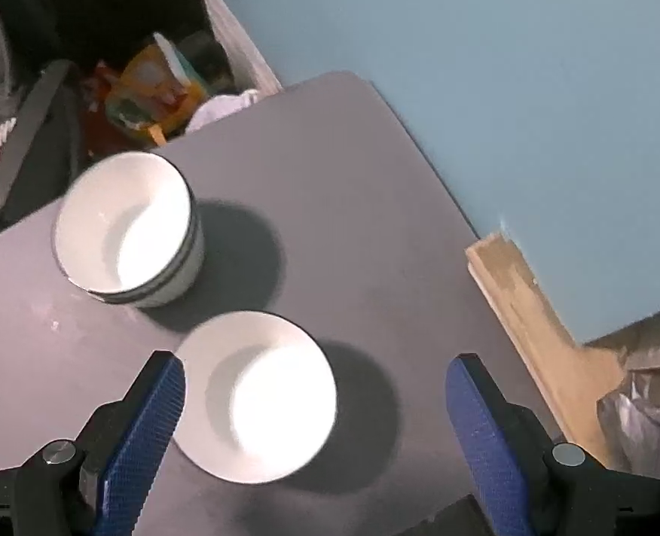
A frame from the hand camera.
[request] What's the front-to-back distance from the single white bowl seen at [261, 394] to the grey table seen at [336, 179], relative to the camera? Measure in m. Digits only.
[reply] 0.061
